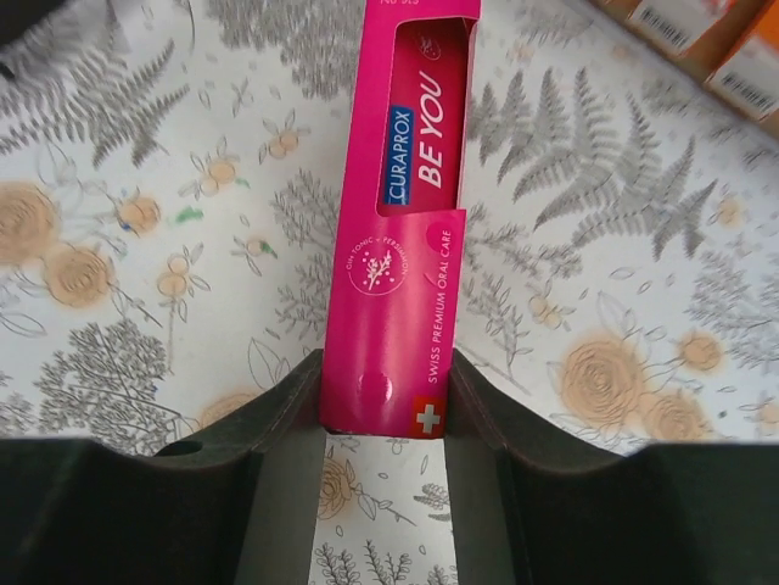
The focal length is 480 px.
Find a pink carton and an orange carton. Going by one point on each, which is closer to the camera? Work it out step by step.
Pink carton: pixel (402, 224), depth ≈ 13.3 cm
Orange carton: pixel (696, 31), depth ≈ 24.0 cm
Depths: 13.3 < 24.0
Answer: pink carton
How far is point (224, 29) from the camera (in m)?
0.25
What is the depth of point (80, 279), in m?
0.22
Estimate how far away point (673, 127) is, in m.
0.27
